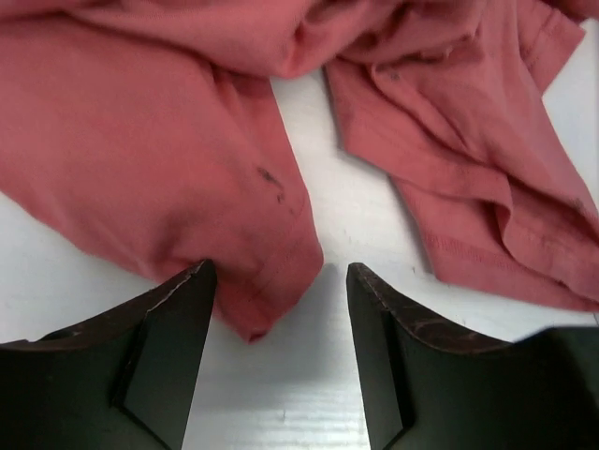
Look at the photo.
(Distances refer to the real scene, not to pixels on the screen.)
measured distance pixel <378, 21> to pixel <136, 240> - 12.5 cm.
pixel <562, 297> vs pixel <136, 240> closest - Pixel <136, 240>.
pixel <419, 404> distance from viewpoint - 6.3 cm.
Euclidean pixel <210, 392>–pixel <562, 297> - 17.7 cm.
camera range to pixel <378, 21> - 14.2 cm.
